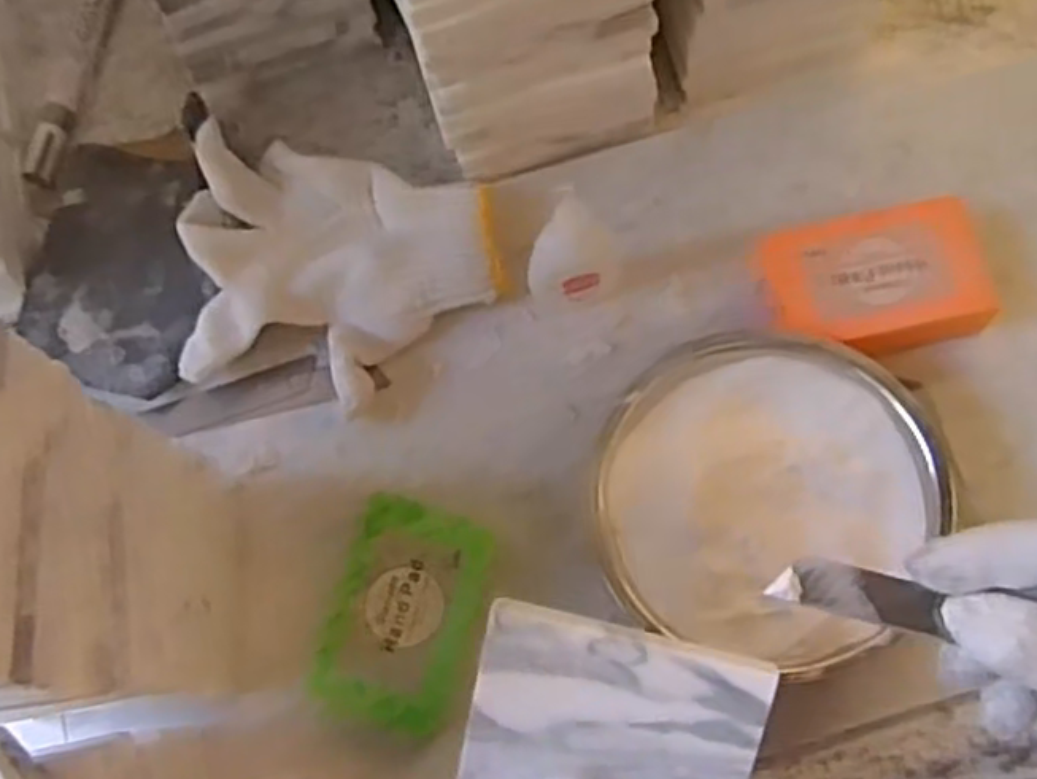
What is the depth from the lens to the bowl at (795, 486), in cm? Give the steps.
Edge pixels: (593, 507), (957, 507)
True span across the view ≈ 15.9 cm
Span in the image = 957 - 593 = 364 px
Focal length ≈ 1010 px
Distance from the camera = focal length * true span / span in the image = 1010 * 15.9 / 364 = 44.1 cm
